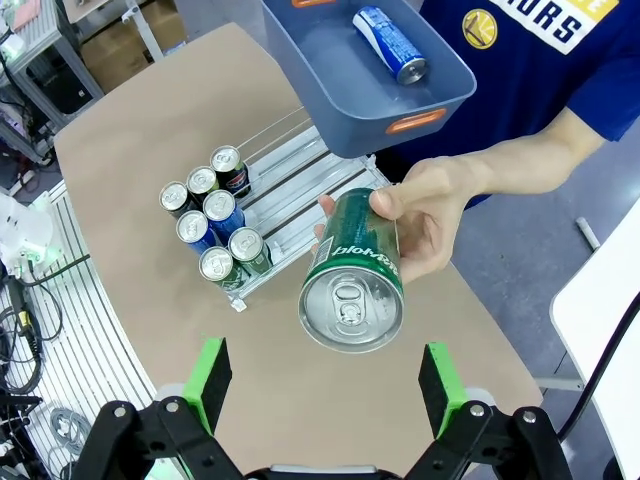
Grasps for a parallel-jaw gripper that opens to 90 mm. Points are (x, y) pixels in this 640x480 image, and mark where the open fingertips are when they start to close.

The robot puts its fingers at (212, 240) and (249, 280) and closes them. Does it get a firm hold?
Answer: Yes

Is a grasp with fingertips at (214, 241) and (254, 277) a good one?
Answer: Yes

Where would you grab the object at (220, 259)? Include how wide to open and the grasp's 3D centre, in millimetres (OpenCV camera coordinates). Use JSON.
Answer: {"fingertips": [[222, 294], [225, 243]], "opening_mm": 81, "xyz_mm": [-148, 29, 543]}

